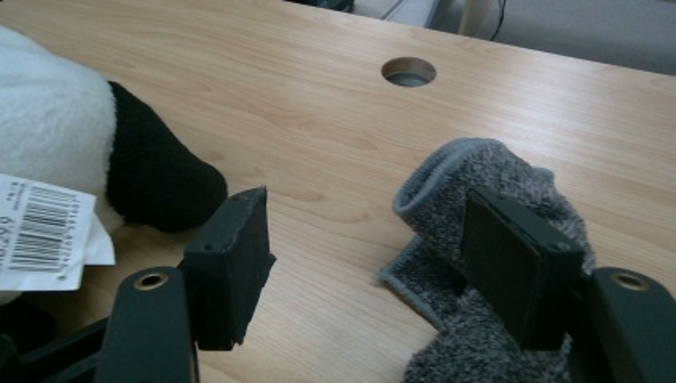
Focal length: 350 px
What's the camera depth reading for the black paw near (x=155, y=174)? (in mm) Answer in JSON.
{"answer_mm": 178}
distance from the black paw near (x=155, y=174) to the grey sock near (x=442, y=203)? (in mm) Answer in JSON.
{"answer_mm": 143}
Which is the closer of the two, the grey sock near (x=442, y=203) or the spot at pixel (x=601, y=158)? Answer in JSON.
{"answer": "grey sock near (x=442, y=203)"}
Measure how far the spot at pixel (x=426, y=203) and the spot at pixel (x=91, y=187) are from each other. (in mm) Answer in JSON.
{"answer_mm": 153}
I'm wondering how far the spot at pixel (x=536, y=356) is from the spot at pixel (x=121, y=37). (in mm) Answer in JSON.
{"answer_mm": 470}
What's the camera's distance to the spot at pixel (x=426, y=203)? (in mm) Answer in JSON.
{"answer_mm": 149}
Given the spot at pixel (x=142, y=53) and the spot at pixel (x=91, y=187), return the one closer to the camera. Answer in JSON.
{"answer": "spot at pixel (x=91, y=187)"}
